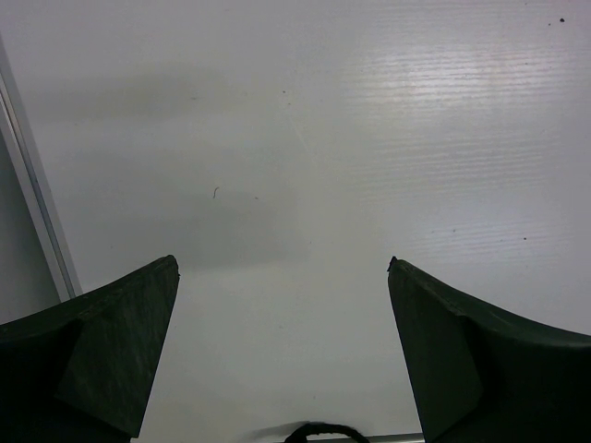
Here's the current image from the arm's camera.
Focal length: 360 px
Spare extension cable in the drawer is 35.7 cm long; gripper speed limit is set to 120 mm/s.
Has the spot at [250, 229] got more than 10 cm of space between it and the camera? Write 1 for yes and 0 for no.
1
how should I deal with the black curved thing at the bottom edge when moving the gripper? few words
Steer clear, don't snag it.
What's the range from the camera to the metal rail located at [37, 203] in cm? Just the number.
29.3
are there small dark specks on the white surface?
Yes, a few small dark specks are scattered across it.
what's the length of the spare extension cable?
The spare extension cable is 35.7 cm long.
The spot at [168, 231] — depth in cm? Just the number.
30.0
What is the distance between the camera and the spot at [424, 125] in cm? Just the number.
27.3
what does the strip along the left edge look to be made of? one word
Metal
